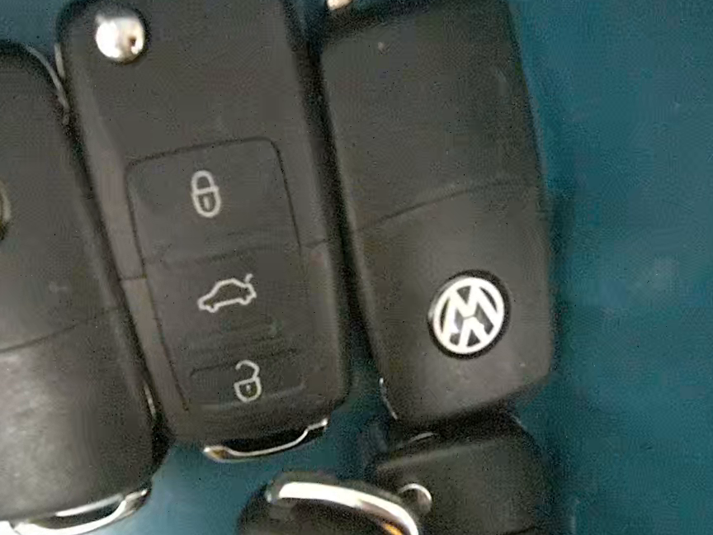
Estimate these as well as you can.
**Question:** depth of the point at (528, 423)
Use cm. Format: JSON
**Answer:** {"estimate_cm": 10.4}

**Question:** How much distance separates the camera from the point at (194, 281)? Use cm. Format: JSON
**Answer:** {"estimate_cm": 7.6}

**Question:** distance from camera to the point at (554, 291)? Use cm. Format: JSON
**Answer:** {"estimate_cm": 9.1}

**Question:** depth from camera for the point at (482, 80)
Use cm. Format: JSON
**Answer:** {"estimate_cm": 8.2}

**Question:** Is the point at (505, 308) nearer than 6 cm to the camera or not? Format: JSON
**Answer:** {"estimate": false}

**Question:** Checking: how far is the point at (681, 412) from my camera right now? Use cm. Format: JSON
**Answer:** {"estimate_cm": 7.9}

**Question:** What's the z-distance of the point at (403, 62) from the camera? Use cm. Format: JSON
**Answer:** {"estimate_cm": 7.9}

